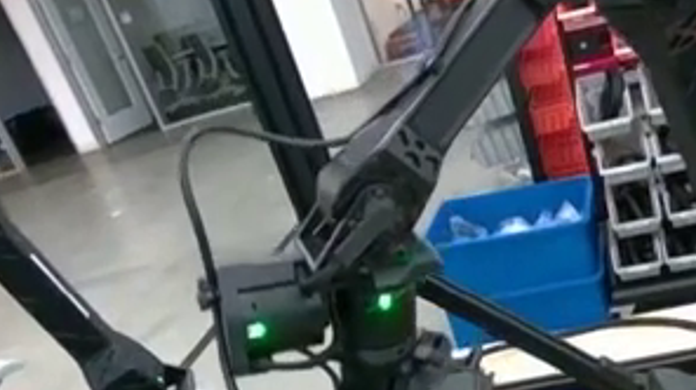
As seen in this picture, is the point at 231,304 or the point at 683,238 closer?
the point at 231,304

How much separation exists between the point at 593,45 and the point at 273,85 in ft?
6.21

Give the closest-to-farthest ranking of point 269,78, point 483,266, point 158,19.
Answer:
point 269,78
point 483,266
point 158,19

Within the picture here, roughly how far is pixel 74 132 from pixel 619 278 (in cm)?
460.4

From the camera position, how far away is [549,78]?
2591 millimetres

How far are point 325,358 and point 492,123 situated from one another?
8.021ft

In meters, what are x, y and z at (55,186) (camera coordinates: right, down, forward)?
(-2.063, -0.038, 5.963)

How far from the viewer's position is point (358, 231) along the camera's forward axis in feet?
1.57

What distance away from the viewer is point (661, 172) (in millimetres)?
2128

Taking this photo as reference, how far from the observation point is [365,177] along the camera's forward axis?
0.48m

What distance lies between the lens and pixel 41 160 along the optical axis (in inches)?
236.07

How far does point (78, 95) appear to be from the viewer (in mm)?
5866

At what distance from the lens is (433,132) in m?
0.50

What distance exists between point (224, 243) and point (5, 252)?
3.48m

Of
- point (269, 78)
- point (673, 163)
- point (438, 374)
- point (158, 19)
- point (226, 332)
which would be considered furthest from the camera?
point (158, 19)

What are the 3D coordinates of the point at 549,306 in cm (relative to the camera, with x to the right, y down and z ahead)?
(62.6, 34.4, 227.8)

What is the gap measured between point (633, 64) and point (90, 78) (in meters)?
4.57

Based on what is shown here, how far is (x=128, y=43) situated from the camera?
5.83m

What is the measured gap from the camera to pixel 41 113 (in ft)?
19.47

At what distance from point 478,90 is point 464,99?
0.039ft

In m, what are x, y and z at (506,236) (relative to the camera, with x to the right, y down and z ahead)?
(0.498, 0.126, 2.321)

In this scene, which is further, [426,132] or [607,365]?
[607,365]

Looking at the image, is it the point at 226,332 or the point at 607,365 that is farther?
the point at 607,365
